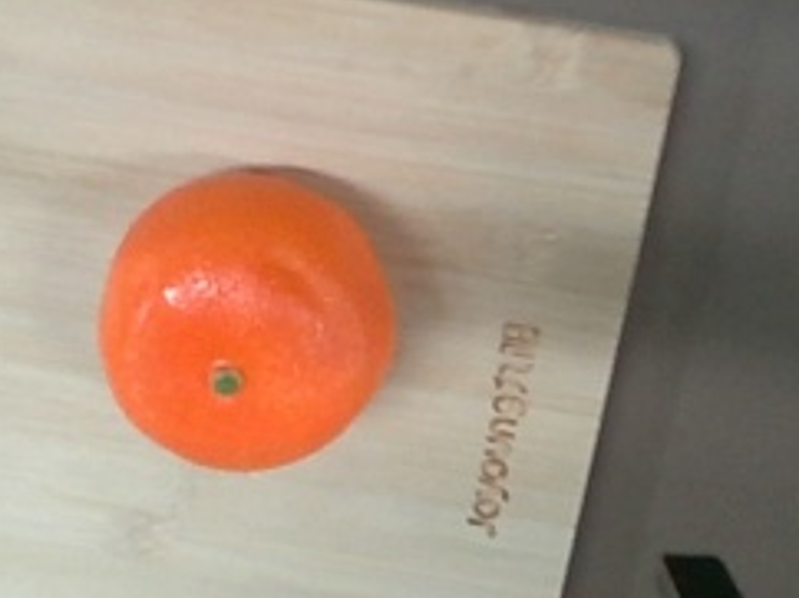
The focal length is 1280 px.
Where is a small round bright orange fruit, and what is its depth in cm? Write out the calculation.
Position in the image: (242, 305)
Endpoints: (247, 170), (247, 467)
Size in pixels = 467 - 170 = 297 px
Real size: about 7.5 cm
Depth = focal length * real size / size in pixels = 1280 * 7.5 / 297 = 32.3 cm
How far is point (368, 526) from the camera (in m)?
0.383
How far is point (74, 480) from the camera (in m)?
0.388
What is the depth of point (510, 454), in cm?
37.0
